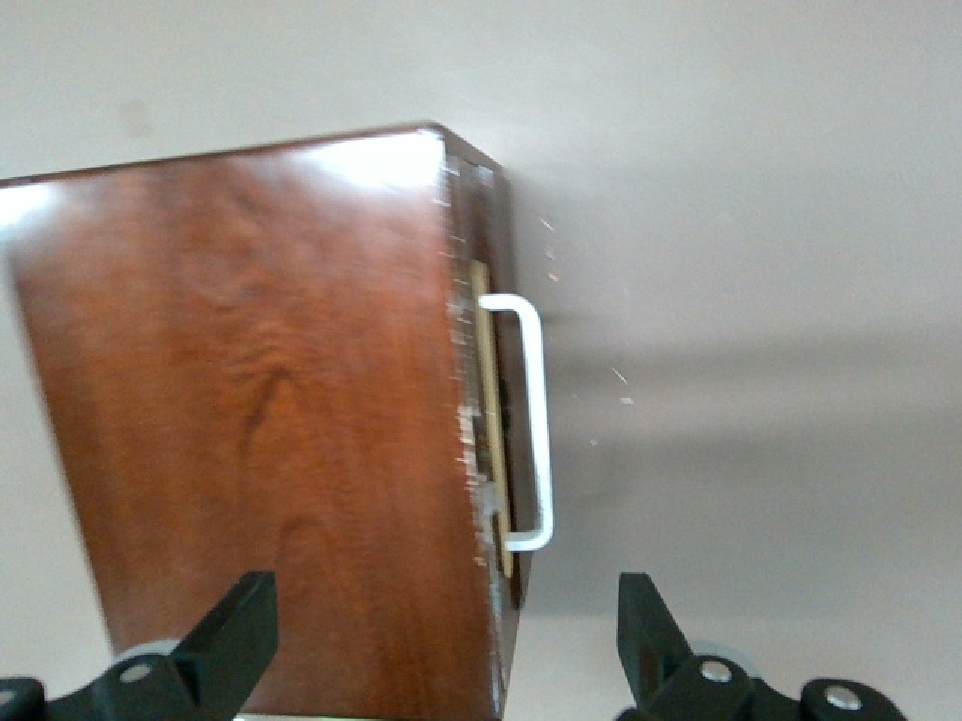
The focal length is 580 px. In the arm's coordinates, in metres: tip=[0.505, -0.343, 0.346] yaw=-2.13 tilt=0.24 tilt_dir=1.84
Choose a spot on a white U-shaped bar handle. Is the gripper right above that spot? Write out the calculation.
White U-shaped bar handle: at (532, 539)
Where the gripper would land: (539, 332)
Offset right in the image ≈ 0.008 m
Offset up in the image ≈ -0.103 m
Image right, in the arm's axes = (cos(yaw), sin(yaw)) = (cos(-2.13), sin(-2.13)) = (-0.531, -0.848)
Image up, in the arm's axes = (-sin(yaw), cos(yaw)) = (0.848, -0.531)
Move = offset right * image right + offset up * image up = 0.008 * (-0.531, -0.848) + (-0.103) * (0.848, -0.531) = (-0.092, 0.048) m
Target = tip + move = (0.505, -0.343) + (-0.092, 0.048) = (0.413, -0.295) m
Distance to move = sqrt((-0.092)^2 + 0.048^2) = 0.104 m
Lined up (within 0.02 m)? 0.104 >= 0.02, so no
